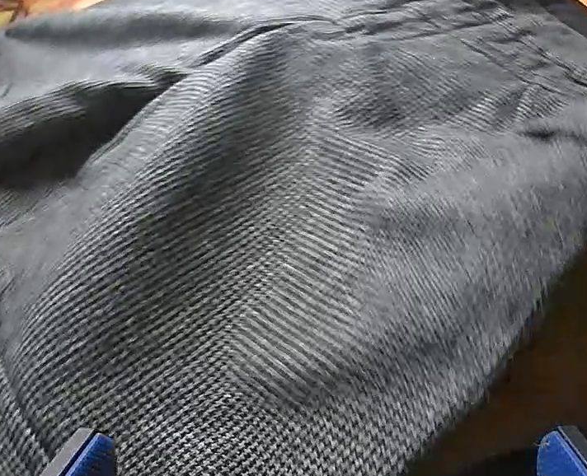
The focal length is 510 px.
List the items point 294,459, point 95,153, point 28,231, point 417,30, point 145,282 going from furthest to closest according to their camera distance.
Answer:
point 417,30 → point 95,153 → point 28,231 → point 145,282 → point 294,459

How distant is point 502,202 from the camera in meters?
0.16

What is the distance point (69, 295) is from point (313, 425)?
8.7 centimetres

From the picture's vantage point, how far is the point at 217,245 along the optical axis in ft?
0.56

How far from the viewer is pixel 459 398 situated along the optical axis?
130mm

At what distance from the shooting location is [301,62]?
22.2 cm

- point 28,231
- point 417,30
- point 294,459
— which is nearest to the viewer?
point 294,459

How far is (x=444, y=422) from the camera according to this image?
0.13 meters

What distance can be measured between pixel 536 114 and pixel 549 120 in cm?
1.4

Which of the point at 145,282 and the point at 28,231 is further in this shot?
the point at 28,231

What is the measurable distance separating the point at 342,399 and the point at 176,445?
4.8 centimetres

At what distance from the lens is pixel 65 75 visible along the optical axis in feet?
0.90

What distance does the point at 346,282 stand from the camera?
0.16m

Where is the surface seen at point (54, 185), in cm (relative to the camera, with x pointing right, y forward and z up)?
(-10.8, 21.1, 2.5)

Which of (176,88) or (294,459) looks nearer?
(294,459)

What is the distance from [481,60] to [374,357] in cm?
16.5

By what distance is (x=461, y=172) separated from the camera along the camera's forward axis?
0.582ft

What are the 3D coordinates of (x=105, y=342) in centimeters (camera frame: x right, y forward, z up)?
(-5.8, 14.8, -3.1)

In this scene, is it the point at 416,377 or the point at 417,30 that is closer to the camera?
the point at 416,377

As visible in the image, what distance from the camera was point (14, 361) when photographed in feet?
0.48

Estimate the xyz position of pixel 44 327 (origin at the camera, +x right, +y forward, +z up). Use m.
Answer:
(-0.080, 0.148, -0.027)

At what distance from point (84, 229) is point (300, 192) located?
7.8cm
